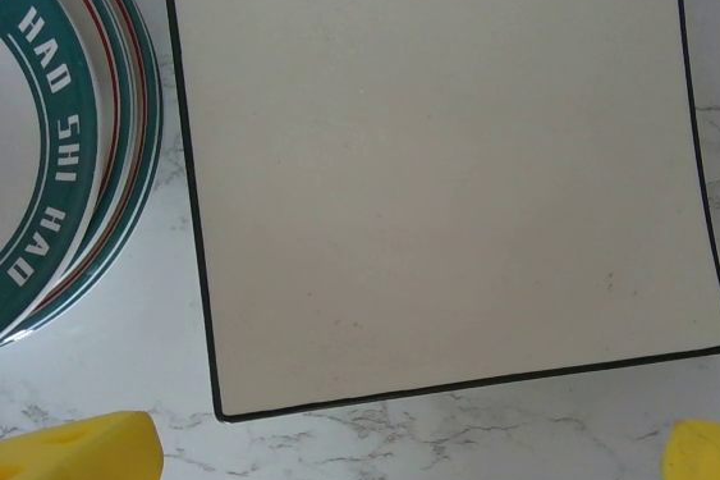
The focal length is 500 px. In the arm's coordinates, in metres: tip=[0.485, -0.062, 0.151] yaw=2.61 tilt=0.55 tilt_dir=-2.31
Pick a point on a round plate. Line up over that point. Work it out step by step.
Round plate: at (64, 161)
Going straight down, the gripper lands at: (380, 367)
Offset right in the picture: about -0.118 m
Offset up in the picture: about 0.076 m
Picture right, in the arm's axes = (cos(yaw), sin(yaw)) = (cos(2.61), sin(2.61)) = (-0.862, 0.507)
Picture up, in the arm's axes = (-sin(yaw), cos(yaw)) = (-0.507, -0.862)
Move = offset right * picture right + offset up * picture up = -0.118 * (-0.862, 0.507) + 0.076 * (-0.507, -0.862) = (0.063, -0.125) m
Target = tip + move = (0.485, -0.062) + (0.063, -0.125) = (0.548, -0.187) m
Length of the move = sqrt(0.063^2 + (-0.125)^2) = 0.140 m
Lined up before the move (within 0.02 m)? 0.140 >= 0.02, so no
